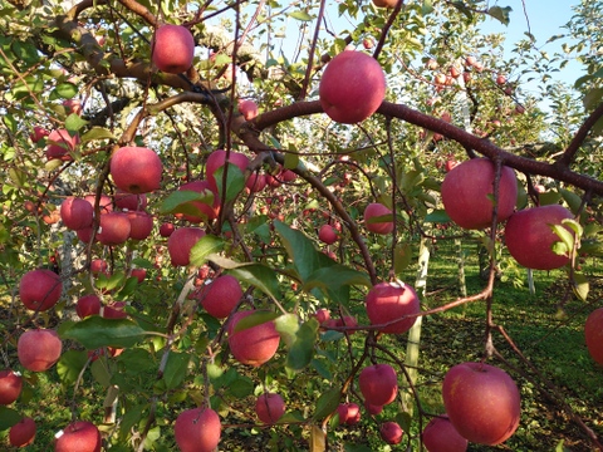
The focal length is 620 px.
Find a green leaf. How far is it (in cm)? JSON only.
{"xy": [102, 332], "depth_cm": 63.9}
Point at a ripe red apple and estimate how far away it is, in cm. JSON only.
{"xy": [481, 402], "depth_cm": 64.8}
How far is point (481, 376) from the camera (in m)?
0.656
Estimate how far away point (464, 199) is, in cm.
67.1
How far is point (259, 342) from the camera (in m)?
0.745
